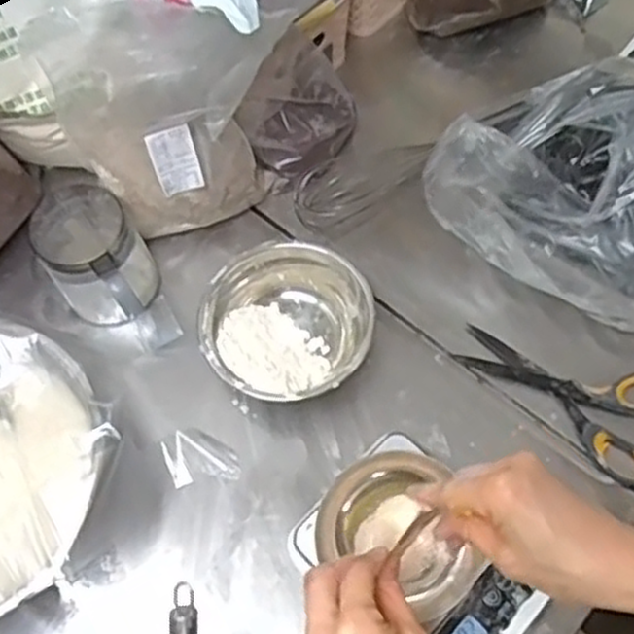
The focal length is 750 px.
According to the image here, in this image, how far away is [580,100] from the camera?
0.679 metres

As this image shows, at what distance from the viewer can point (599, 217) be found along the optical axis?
2.059 ft

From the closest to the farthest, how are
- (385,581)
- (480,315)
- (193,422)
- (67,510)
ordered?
(385,581), (67,510), (193,422), (480,315)

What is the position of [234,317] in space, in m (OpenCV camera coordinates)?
(-0.074, 0.000, 0.678)

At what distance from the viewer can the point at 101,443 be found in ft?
1.866

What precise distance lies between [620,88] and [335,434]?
1.320 feet

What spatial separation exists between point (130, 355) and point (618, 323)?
0.436 meters

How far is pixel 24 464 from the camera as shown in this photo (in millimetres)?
570

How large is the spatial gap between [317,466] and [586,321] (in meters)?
0.283

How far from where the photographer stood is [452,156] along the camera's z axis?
2.033 ft

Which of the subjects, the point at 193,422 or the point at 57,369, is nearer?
the point at 57,369

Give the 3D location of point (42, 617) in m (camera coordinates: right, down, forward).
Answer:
(-0.215, 0.235, 0.599)

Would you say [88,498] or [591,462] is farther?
[591,462]

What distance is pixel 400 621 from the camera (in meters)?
0.434

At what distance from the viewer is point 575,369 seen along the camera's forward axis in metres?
0.696

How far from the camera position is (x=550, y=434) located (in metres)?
0.629

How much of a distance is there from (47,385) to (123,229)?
14.2 cm

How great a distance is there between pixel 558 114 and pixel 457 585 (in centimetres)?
42.9

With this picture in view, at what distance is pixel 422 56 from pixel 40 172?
454 mm

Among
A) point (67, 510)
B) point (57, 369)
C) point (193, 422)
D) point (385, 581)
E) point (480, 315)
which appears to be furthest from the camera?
point (480, 315)

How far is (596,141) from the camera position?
2.117 ft

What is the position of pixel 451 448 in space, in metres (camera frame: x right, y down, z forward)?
(0.113, 0.111, 0.631)
